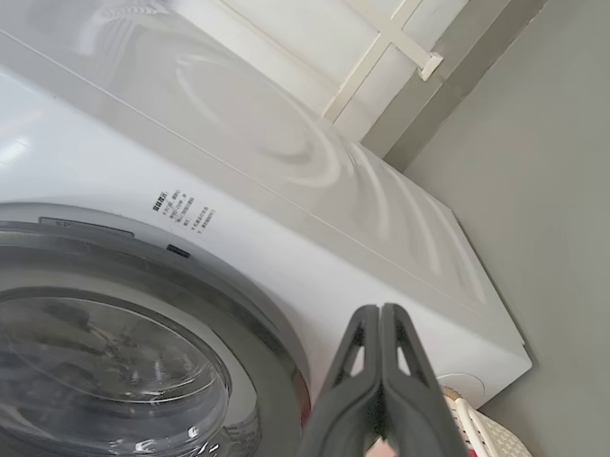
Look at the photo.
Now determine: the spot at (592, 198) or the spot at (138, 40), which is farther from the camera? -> the spot at (592, 198)
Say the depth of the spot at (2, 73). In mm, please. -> 354 mm
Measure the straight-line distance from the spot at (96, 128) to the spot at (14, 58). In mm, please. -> 77 mm
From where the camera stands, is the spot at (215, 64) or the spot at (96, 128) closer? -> the spot at (96, 128)
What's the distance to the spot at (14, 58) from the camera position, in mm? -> 368 mm
